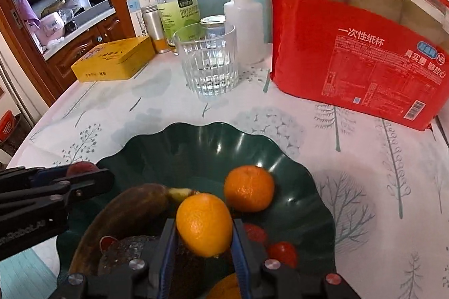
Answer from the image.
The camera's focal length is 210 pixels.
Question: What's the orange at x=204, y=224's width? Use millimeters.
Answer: 30 mm

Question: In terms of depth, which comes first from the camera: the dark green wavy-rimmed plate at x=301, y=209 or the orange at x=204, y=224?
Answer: the orange

